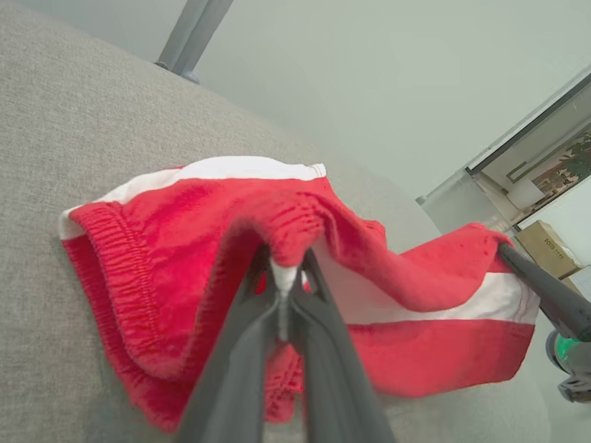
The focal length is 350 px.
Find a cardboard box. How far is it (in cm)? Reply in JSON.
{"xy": [542, 244], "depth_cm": 292.2}
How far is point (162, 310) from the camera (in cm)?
16.9
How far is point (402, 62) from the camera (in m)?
0.751
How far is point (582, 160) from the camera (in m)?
3.196
